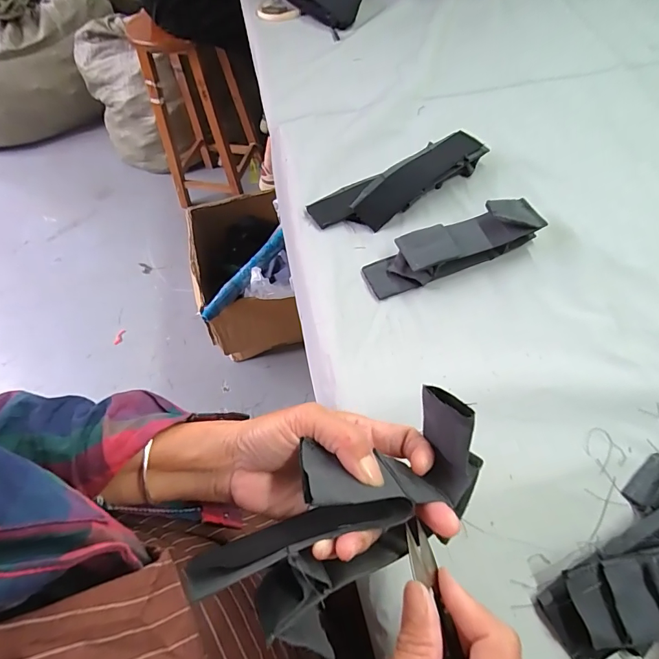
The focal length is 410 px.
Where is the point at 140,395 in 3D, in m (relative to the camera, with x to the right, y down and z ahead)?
(-0.146, 0.051, 0.317)

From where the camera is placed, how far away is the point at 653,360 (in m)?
0.364

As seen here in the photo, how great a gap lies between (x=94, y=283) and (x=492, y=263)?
4.666 feet

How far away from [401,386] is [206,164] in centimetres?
166.2

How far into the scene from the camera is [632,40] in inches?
31.46

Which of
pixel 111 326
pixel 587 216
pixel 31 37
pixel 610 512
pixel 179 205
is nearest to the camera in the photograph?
pixel 610 512

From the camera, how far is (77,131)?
1923mm

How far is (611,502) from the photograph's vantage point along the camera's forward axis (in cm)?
30.6

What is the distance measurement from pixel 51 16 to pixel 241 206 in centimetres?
135.5

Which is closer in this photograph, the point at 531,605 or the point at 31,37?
the point at 531,605

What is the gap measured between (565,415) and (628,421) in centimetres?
4.9

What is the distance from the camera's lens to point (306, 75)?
673 mm

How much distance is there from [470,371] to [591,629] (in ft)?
0.613

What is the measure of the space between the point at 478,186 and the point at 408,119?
0.167m

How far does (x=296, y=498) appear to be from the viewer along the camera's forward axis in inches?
10.18

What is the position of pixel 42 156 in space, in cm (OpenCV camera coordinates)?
(-130.4, -78.7, 187.1)

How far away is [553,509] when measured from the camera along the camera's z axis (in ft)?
1.001

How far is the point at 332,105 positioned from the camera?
1.997ft

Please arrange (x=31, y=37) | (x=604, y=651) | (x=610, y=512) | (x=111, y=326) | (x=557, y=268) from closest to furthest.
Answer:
(x=604, y=651), (x=610, y=512), (x=557, y=268), (x=111, y=326), (x=31, y=37)

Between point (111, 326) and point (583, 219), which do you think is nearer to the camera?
point (583, 219)

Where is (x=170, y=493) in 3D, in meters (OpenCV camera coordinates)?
(-0.104, 0.107, 0.269)

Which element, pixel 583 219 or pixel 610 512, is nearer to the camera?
pixel 610 512

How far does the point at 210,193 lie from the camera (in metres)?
1.521
